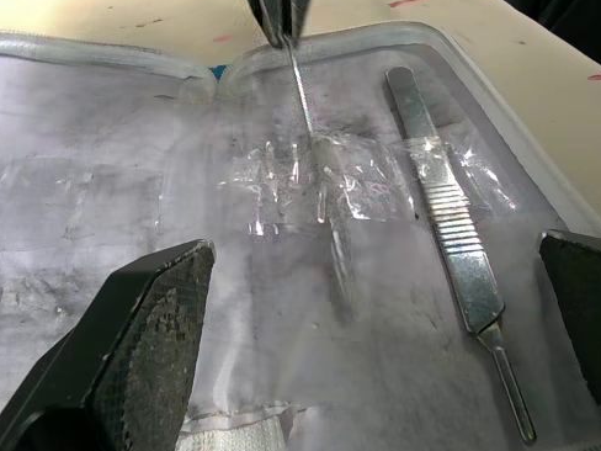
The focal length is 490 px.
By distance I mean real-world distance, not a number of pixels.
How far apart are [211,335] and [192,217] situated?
0.110 feet

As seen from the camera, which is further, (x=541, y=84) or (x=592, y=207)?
(x=541, y=84)

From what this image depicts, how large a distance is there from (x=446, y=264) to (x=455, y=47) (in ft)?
0.270

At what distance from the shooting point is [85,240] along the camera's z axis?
0.116 metres

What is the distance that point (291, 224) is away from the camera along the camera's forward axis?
113 millimetres

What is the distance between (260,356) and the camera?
0.095 m

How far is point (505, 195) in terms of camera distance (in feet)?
0.359

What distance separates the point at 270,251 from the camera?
0.110m

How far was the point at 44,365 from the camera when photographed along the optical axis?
0.210 feet

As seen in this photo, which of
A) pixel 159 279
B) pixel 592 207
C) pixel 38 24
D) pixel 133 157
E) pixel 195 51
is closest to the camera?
pixel 159 279

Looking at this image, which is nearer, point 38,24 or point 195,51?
point 195,51

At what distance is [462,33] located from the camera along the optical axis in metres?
0.171

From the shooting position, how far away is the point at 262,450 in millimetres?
82

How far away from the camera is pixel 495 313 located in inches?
3.59

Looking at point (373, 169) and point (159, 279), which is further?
point (373, 169)

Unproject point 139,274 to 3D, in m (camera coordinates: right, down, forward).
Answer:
(-0.025, 0.007, 0.077)

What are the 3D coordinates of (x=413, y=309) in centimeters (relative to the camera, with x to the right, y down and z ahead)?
(2.2, 1.7, 9.6)

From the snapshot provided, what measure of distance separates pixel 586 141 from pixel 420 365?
0.251 feet

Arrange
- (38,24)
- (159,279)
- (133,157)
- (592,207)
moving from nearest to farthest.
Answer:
(159,279) → (592,207) → (133,157) → (38,24)

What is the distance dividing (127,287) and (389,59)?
0.115 meters

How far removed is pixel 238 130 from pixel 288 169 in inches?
0.95

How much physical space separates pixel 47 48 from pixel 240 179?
98mm

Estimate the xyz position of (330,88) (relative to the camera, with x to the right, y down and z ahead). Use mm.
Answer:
(9, -43, 149)
